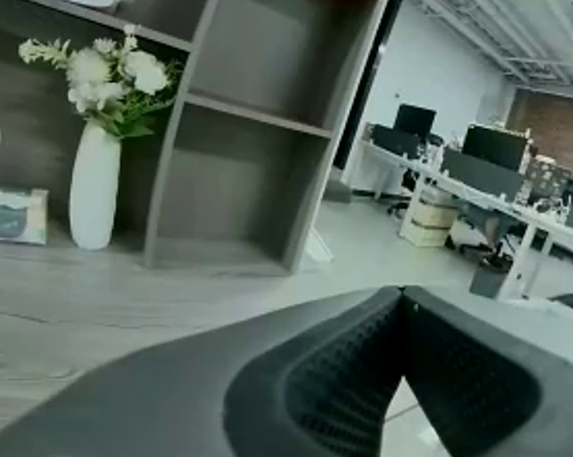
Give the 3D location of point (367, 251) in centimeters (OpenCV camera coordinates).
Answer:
(65.4, 20.5, 259.9)

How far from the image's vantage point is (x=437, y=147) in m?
2.615

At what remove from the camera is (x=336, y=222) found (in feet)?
9.987

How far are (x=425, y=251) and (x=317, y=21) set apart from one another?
2.729 m

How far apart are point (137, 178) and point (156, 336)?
27.6cm

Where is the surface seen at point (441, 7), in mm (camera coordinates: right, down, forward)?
(1698, -2601, 2731)

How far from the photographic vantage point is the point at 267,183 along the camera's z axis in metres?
0.649

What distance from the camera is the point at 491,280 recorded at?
210.1 centimetres

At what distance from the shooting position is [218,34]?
47.4 cm

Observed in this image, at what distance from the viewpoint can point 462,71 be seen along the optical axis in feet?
11.835

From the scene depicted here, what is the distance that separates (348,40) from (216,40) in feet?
0.766

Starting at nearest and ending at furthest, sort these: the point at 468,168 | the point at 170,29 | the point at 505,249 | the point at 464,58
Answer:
the point at 170,29 → the point at 468,168 → the point at 505,249 → the point at 464,58

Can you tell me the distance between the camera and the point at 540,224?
1682 mm

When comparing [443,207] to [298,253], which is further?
[443,207]

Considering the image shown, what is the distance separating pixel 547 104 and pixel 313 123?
5.476 m

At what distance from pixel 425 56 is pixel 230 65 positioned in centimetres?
389.7

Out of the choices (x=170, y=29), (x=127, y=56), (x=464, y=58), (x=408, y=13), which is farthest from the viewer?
(x=464, y=58)

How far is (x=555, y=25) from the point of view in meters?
2.106

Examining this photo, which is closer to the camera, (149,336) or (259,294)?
(149,336)

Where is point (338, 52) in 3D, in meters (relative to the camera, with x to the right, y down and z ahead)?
(0.080, -0.323, 0.516)

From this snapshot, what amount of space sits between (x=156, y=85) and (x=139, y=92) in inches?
1.53

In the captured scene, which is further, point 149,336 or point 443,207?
point 443,207

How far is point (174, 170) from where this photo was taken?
572 mm
